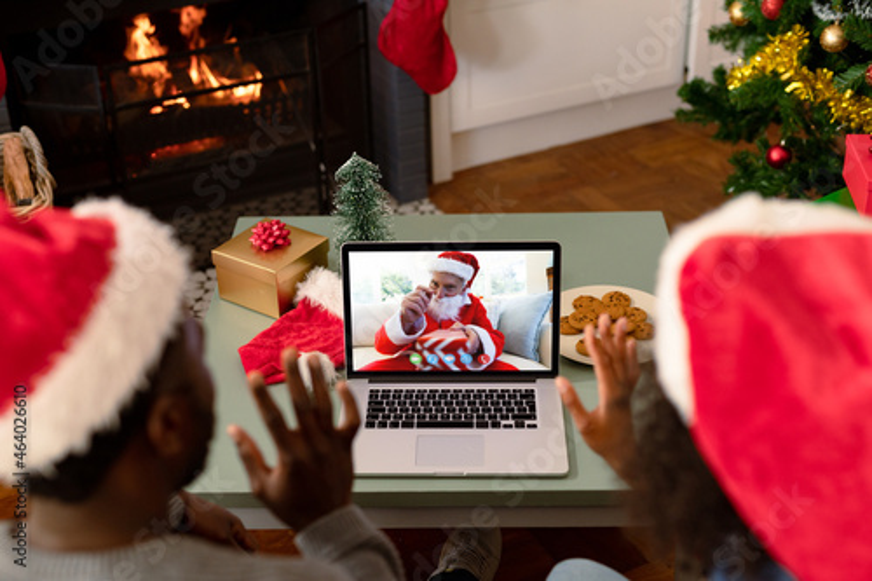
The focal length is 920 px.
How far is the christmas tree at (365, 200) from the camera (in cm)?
173.6
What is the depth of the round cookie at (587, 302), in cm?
164.9
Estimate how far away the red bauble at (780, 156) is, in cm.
242.5
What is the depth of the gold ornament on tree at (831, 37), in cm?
212.9
